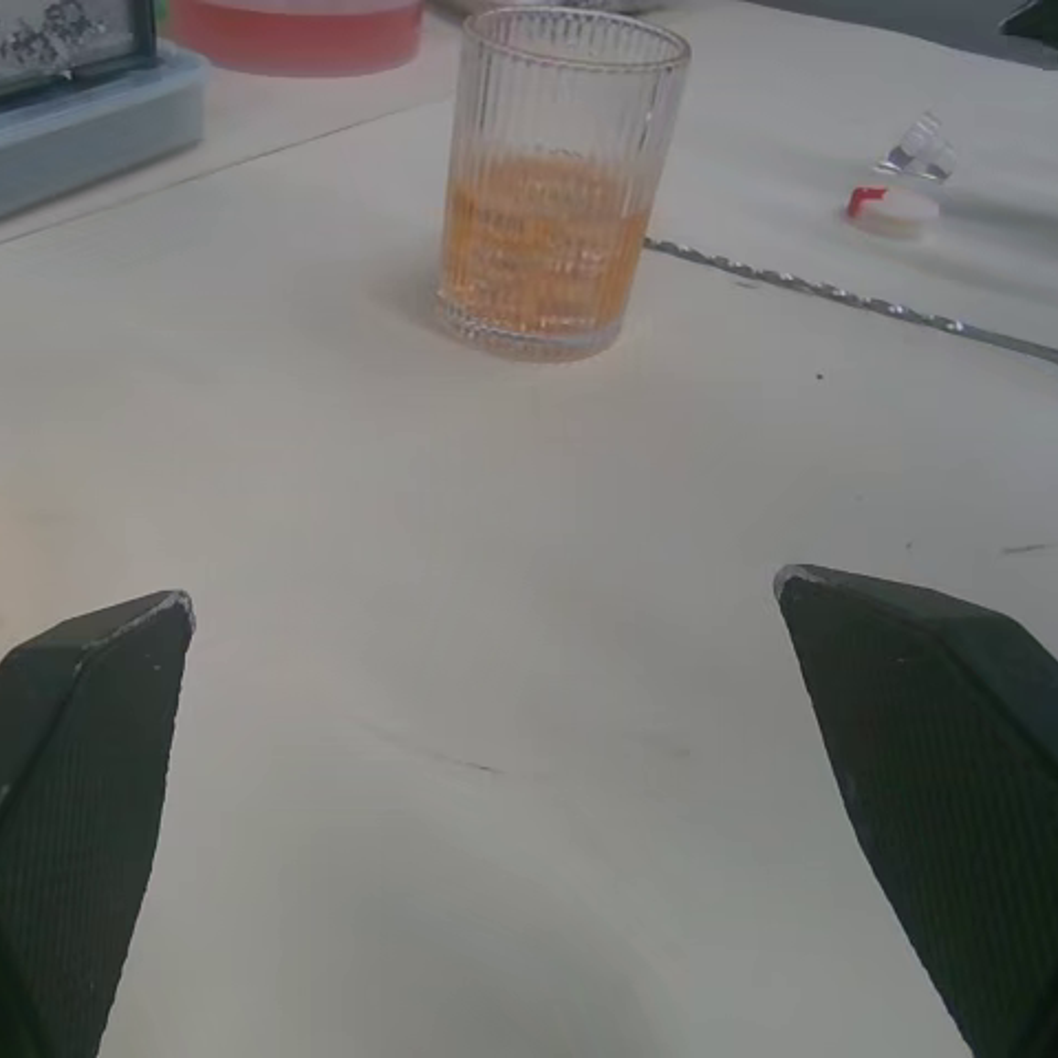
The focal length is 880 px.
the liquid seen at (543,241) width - 0.06 metres.
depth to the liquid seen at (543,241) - 0.27 metres.
